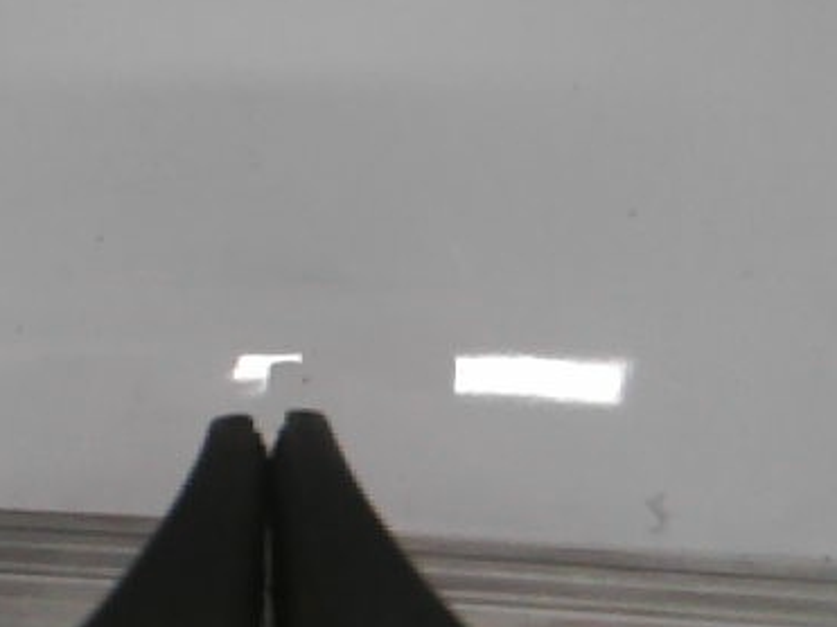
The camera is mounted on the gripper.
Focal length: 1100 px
Distance from the jaw tips to the whiteboard at (222, 82) along the approach axis? I need it in m.
=> 0.065
how far left or right do the fingers have to go to be in line with the whiteboard at (222, 82)
I need it in m.
=> 0.008 to the left
